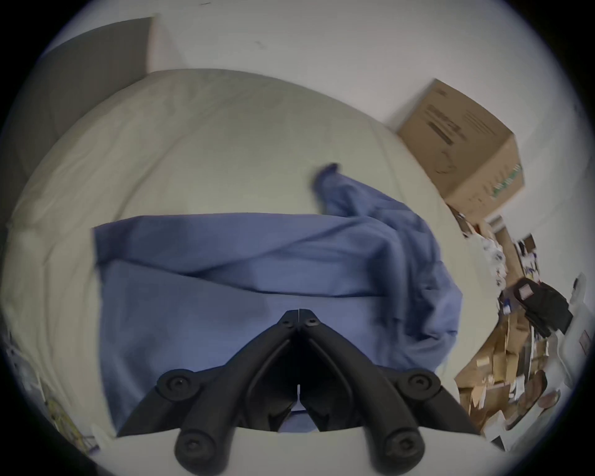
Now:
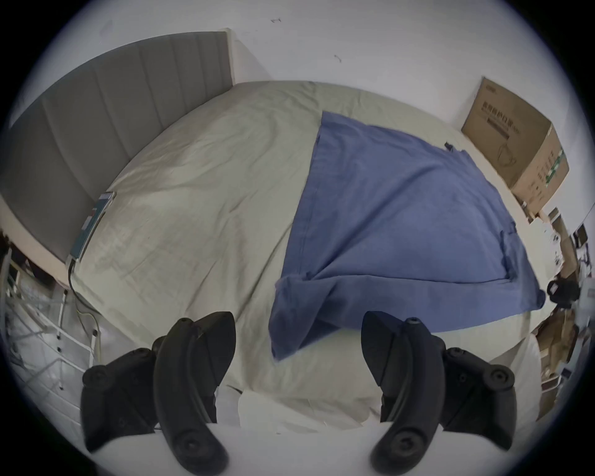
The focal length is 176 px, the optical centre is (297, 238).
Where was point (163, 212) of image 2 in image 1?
out of view
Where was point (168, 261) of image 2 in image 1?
out of view
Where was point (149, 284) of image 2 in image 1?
out of view
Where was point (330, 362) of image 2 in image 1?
out of view
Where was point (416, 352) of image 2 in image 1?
on the gripper
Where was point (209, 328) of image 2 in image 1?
on the gripper
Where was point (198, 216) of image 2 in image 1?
out of view
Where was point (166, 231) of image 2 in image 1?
out of view
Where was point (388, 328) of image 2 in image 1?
on the gripper
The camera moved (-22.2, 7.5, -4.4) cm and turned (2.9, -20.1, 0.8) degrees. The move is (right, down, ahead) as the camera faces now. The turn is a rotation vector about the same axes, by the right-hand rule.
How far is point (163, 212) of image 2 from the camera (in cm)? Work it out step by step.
In image 1: out of view, so can't triangulate
Estimated depth ≈ 21.0 cm
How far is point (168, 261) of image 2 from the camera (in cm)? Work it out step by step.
In image 1: out of view, so can't triangulate
Estimated depth ≈ 17.2 cm
